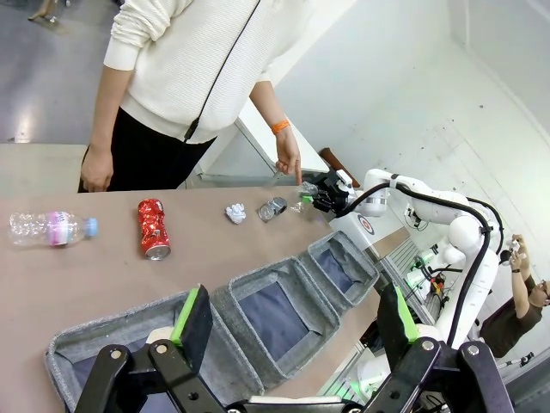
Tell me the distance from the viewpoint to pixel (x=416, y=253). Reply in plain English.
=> Approximately 8.4ft.
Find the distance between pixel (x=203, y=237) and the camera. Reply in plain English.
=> Roughly 2.4ft from the viewpoint.
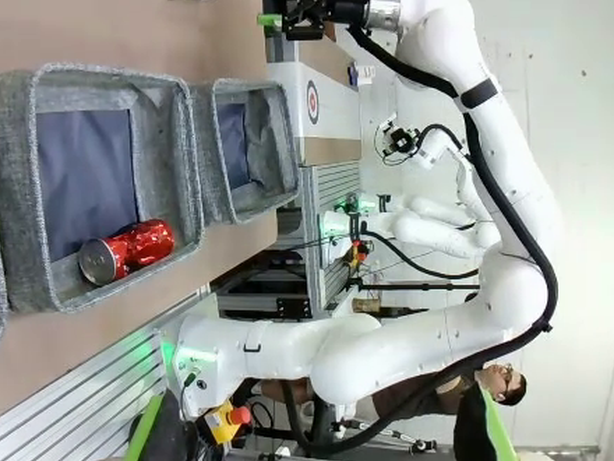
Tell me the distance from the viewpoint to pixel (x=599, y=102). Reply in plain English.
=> Approximately 9.7ft.
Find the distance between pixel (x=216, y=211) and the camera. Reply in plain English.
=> Roughly 2.4ft from the viewpoint.
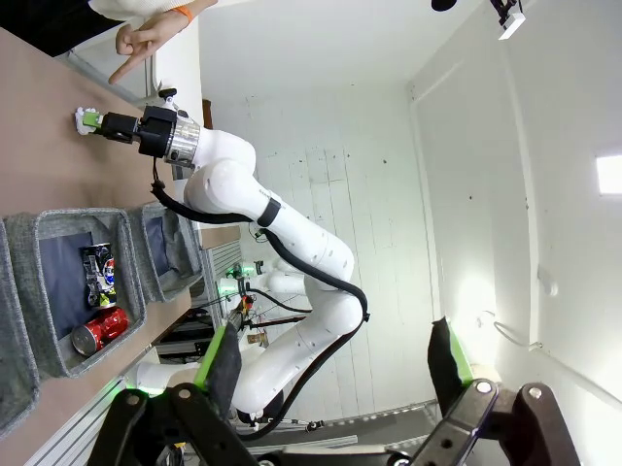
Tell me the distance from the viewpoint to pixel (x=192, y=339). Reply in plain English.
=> Approximately 7.2ft.
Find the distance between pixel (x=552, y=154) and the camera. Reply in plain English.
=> Roughly 5.2ft from the viewpoint.
